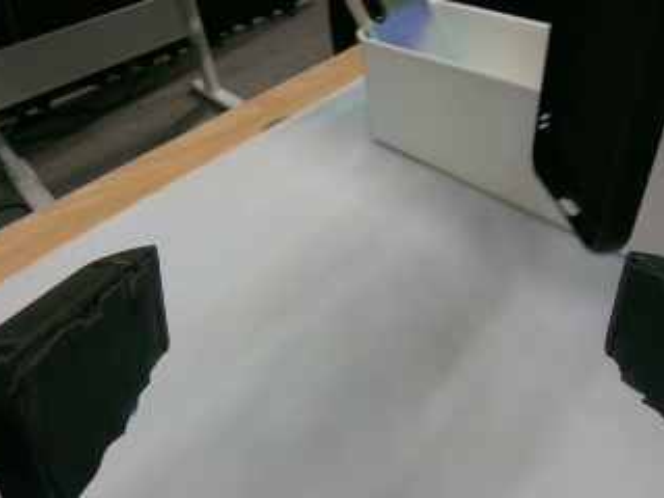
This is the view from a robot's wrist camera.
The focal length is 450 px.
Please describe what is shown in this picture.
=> Two dark gripper fingers extend over a wooden-edged table covered with a white sheet, with a white open container and a black object near the top right.
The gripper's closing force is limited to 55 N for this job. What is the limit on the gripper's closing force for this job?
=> The gripper's closing force is limited to 55 N.
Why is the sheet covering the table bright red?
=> The sheet covering the table is white, not red.
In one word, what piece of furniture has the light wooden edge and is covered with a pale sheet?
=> Table
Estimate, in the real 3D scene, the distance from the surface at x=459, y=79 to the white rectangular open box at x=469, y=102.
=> roughly 0.017 m
